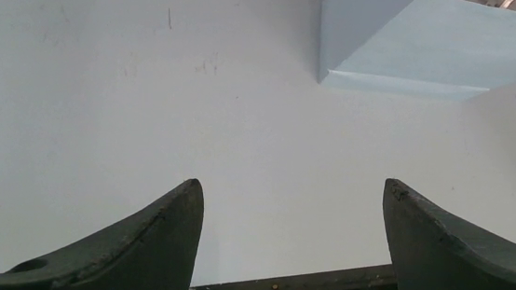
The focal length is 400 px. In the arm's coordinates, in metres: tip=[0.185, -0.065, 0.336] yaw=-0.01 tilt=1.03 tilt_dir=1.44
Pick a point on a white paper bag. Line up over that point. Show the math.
White paper bag: pixel (418, 42)
Going straight down, the gripper lands at: (237, 192)
Offset right in the picture ~ 0.139 m
Offset up in the picture ~ 0.123 m
Picture right, in the arm's axes = (cos(yaw), sin(yaw)) = (cos(-0.01), sin(-0.01)) = (1.000, -0.010)
Picture up, in the arm's axes = (-sin(yaw), cos(yaw)) = (0.010, 1.000)
Move = offset right * picture right + offset up * picture up = 0.139 * (1.000, -0.010) + 0.123 * (0.010, 1.000) = (0.140, 0.122) m
New position = tip + move = (0.185, -0.065) + (0.140, 0.122) = (0.325, 0.057) m
Distance to move = sqrt(0.140**2 + 0.122**2) = 0.186 m
Lined up to begin with (within 0.02 m)? 0.186 >= 0.02, so no
